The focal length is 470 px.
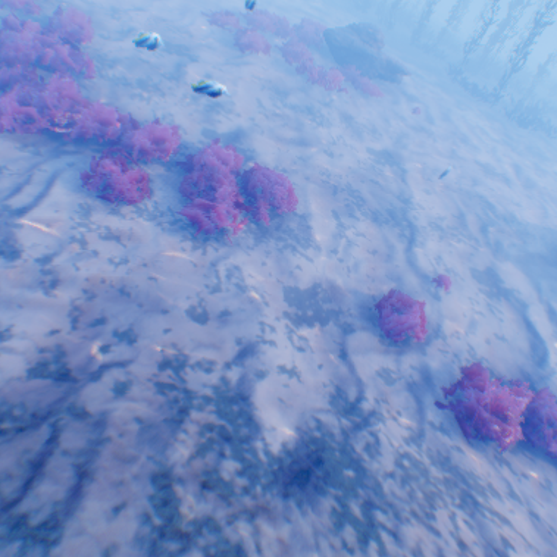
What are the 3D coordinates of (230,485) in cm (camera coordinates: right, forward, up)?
(-42, 497, -194)

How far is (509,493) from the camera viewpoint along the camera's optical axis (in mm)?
6706

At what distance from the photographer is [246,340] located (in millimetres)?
7301

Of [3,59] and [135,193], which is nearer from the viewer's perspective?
[135,193]

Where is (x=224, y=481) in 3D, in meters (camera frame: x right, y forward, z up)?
(-0.48, 4.99, -1.91)

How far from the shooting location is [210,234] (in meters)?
9.14

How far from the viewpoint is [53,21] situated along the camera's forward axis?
12.3m

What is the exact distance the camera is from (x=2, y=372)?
5394 millimetres

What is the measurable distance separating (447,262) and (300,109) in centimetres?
709

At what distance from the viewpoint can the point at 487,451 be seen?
292 inches

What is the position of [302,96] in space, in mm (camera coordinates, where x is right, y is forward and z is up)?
(839, 15536, 6343)

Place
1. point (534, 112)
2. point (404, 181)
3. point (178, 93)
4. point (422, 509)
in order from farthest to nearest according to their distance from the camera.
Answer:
point (534, 112), point (404, 181), point (178, 93), point (422, 509)

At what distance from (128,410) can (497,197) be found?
1382 cm

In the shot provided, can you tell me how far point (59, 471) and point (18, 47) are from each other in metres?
9.95

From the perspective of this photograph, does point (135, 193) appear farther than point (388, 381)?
Yes

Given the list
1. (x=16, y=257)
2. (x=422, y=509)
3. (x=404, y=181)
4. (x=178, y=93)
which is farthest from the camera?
(x=404, y=181)

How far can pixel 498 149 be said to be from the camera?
18881 mm

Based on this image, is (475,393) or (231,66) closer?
(475,393)

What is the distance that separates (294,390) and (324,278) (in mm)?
3089

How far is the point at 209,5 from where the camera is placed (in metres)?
19.3

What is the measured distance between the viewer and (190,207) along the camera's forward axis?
29.9 ft

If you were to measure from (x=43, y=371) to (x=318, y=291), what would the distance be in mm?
4773

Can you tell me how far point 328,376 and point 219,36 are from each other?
14707mm
